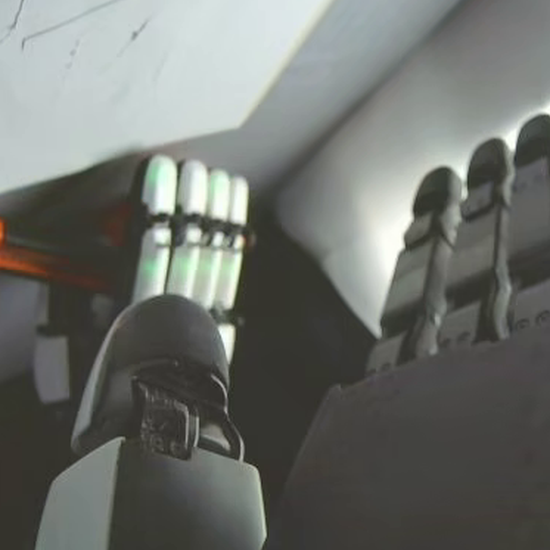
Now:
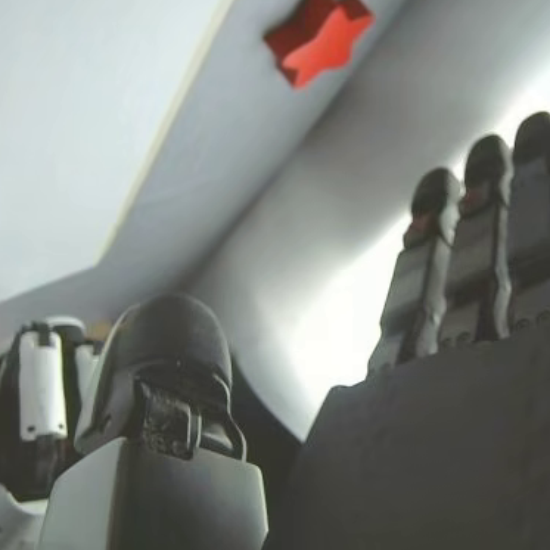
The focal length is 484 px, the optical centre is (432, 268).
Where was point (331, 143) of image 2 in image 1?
[463, 33]
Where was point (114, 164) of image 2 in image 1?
[297, 2]
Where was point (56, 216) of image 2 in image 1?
[234, 53]
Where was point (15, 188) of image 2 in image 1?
[219, 3]
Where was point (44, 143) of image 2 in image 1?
out of view
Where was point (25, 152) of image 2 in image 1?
out of view
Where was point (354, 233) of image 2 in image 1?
[471, 134]
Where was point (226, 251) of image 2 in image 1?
[332, 147]
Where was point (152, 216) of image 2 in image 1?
[295, 83]
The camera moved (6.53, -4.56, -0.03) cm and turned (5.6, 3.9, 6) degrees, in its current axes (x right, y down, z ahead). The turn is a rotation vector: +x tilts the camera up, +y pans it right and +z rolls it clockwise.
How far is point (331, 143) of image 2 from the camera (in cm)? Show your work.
In image 1: (463, 33)
Lens distortion: small
With the camera's turn undone = (463, 33) rotated by (-5.6, -3.9, -6) degrees = (408, 89)
Disparity in x = 408 - 331 = 77 px
Pixels from centre = 408 - 432 = -24 px
Depth = (focal length * move right - pixels from centre * move ahead) / disparity = (484 * 6.53 - (-24) * (-0.03)) / 77 = (3160.52 - 0.72) / 77 = 3159.8 / 77 = 41.0 cm
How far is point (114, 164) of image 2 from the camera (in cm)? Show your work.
In image 1: (297, 2)
Lens distortion: small
With the camera's turn undone = (297, 2) rotated by (-5.6, -3.9, -6) degrees = (244, 72)
Disparity in x = 244 - 114 = 130 px
Pixels from centre = 244 - 432 = -188 px
Depth = (focal length * move right - pixels from centre * move ahead) / disparity = (484 * 6.53 - (-188) * (-0.03)) / 130 = (3160.52 - 5.64) / 130 = 3154.88 / 130 = 24.3 cm
